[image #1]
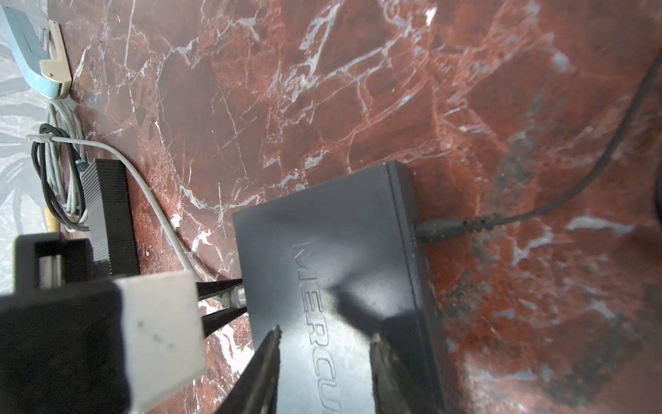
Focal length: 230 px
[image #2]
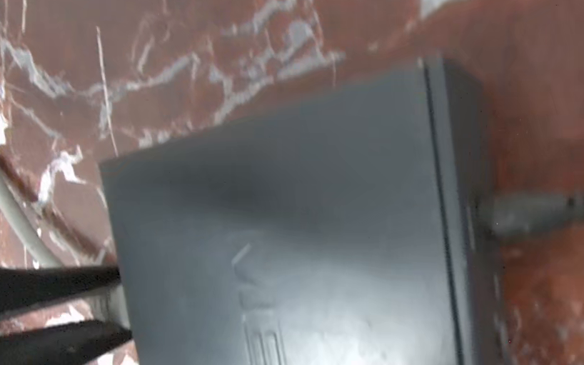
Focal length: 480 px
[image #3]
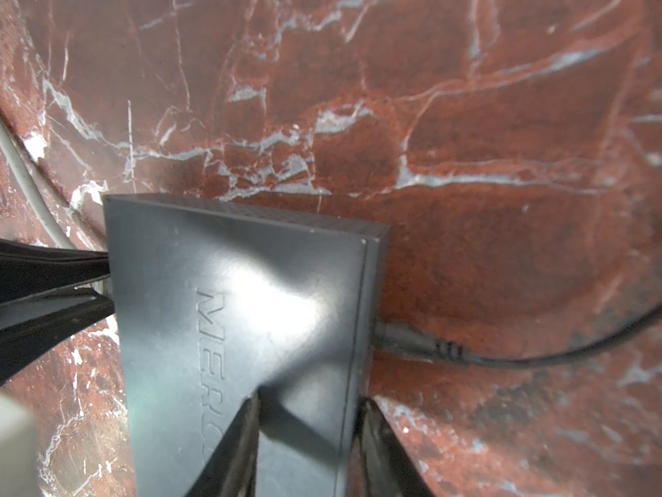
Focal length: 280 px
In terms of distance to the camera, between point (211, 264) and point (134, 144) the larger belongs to point (134, 144).
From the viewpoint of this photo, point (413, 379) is 100 millimeters away.
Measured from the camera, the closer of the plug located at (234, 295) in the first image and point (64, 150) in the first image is the plug located at (234, 295) in the first image.
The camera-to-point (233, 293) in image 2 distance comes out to 118 millimeters.
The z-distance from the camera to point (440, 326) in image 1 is 101 millimeters.
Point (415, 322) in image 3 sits 96 millimeters from the camera.
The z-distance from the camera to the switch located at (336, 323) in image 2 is 99 millimeters.
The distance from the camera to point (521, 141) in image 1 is 88 millimeters.
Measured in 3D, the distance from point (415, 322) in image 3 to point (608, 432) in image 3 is 56 millimeters.
